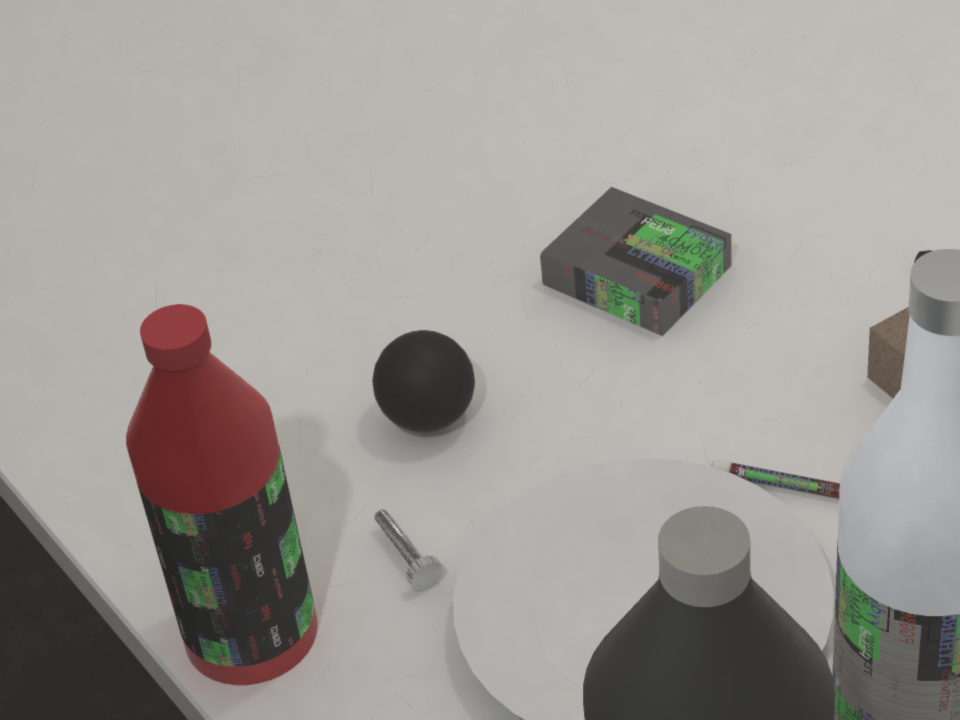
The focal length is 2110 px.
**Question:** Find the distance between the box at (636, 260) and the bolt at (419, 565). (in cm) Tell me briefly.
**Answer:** I'd say 25.2 cm.

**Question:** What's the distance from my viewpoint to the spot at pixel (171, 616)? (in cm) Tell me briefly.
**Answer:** It's roughly 109.4 cm from the lens.

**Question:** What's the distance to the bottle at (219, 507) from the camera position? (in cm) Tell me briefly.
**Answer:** The depth is 96.9 cm.

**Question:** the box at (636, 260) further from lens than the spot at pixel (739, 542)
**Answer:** yes

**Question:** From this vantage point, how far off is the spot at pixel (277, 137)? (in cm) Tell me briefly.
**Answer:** Looks like 139.0 cm.

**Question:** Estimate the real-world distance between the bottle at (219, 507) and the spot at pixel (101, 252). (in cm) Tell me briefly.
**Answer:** Around 39.3 cm.

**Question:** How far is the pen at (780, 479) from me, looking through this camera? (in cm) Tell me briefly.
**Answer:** 111.6 cm or so.

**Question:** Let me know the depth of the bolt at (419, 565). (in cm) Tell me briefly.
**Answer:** It's 107.9 cm away.

